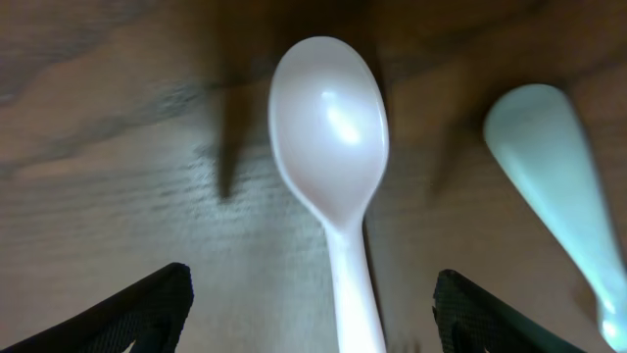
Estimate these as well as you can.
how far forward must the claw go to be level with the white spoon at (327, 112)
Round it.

1 cm

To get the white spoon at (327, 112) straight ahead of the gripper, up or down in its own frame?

up

